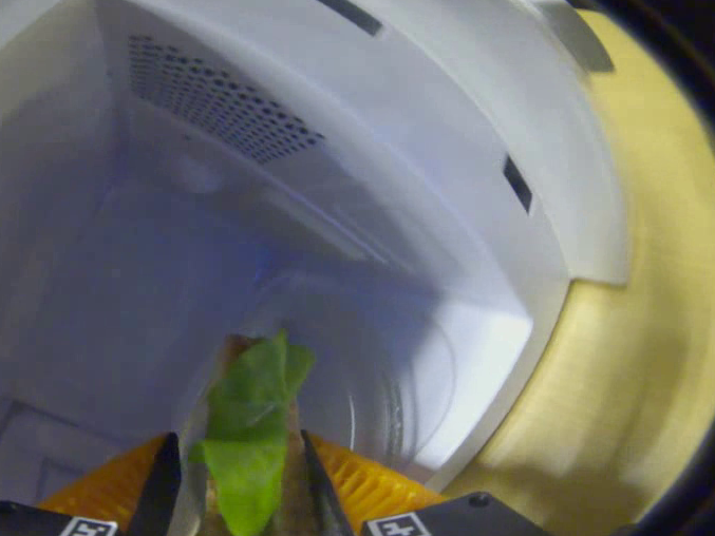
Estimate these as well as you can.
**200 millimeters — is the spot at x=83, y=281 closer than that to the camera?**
no

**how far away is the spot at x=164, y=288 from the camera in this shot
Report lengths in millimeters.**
290 millimeters

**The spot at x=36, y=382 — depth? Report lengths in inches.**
7.9 inches

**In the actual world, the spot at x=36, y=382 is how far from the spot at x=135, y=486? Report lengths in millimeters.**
288 millimeters

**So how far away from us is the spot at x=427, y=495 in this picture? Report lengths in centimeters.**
8.2 centimeters

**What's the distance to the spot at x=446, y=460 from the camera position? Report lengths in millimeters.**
121 millimeters

